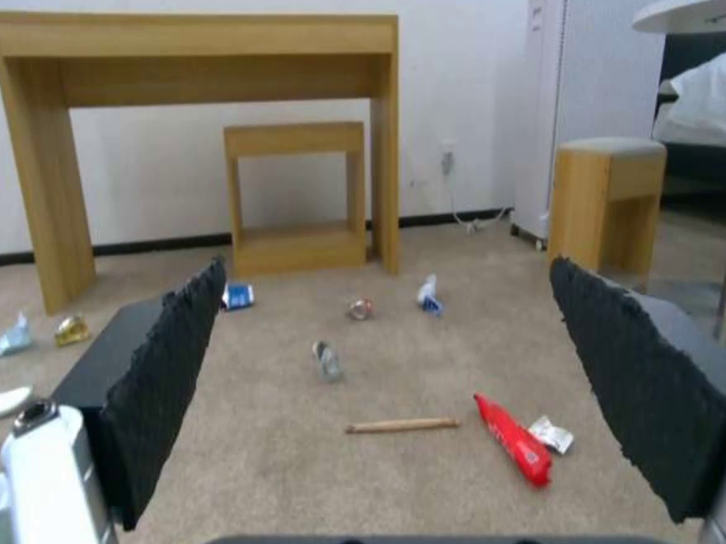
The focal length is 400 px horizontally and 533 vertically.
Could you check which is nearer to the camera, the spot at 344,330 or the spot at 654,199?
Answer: The spot at 344,330
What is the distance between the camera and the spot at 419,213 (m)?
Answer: 2.32 metres
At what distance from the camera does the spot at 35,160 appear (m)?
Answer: 1.36 metres
